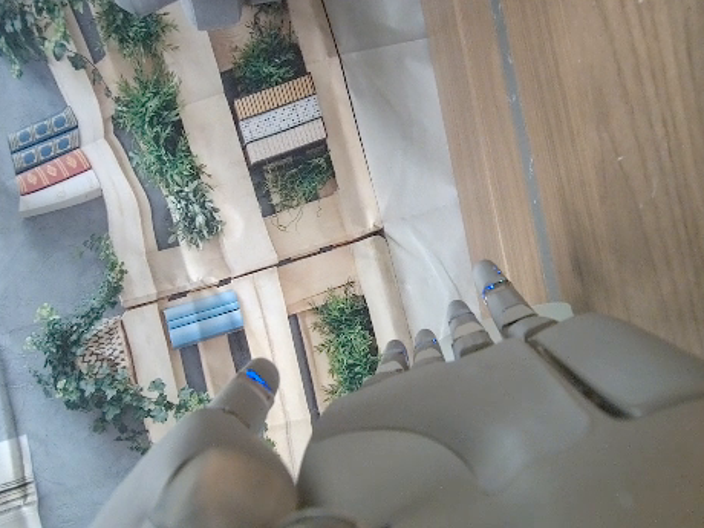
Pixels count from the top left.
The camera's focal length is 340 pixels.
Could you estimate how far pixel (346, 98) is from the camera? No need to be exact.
Looks like 0.53 m.

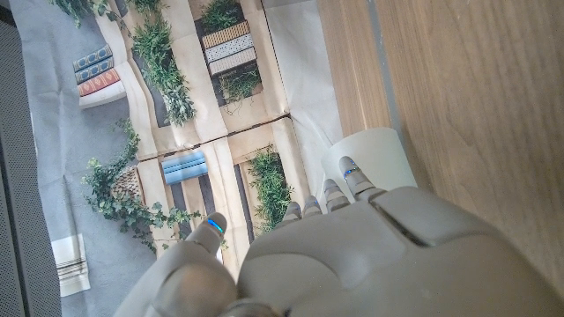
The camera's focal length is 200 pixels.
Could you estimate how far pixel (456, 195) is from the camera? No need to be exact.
Looks like 0.15 m.

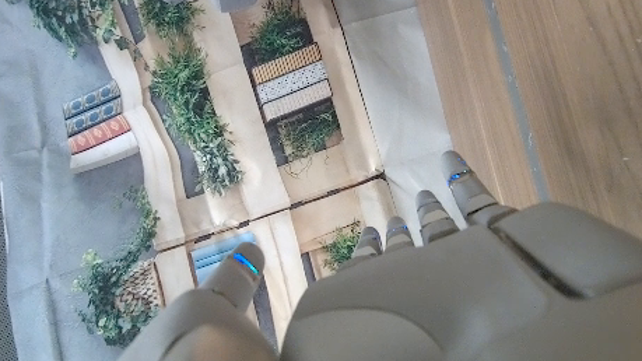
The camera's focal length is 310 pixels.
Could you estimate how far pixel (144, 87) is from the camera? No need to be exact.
Looks like 0.61 m.

